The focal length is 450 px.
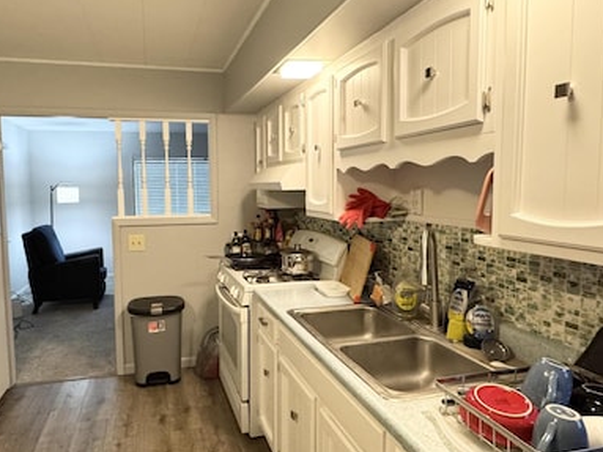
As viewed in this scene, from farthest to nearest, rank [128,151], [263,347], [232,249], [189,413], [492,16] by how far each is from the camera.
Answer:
[128,151]
[232,249]
[189,413]
[263,347]
[492,16]

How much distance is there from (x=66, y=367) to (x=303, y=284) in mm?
2225

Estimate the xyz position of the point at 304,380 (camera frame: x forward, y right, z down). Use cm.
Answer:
(175, 0, 59)

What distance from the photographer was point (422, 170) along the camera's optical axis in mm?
1949

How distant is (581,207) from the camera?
99 cm

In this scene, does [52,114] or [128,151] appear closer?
[52,114]

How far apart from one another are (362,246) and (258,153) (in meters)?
1.39

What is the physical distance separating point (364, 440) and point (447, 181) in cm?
100

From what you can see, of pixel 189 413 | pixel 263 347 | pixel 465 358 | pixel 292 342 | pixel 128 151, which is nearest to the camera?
pixel 465 358

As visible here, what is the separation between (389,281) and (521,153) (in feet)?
4.01

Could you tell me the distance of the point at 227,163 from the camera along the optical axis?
3519 millimetres

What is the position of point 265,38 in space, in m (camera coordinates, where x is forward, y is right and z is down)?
(2.28, -0.20, -0.96)

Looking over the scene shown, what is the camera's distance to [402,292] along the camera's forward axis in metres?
1.94

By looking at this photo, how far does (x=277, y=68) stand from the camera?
7.09ft

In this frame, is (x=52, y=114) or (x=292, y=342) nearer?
(x=292, y=342)

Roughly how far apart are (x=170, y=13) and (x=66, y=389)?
262 centimetres

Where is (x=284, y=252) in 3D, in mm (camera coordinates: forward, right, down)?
(2957, -132, 174)

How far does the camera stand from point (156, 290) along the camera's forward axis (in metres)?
3.40

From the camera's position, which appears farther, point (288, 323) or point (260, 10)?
point (260, 10)

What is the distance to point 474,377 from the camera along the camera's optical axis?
1.27m

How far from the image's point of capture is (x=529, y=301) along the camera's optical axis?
1.52 metres

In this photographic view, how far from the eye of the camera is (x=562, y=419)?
91 cm

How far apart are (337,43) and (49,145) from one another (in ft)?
17.9
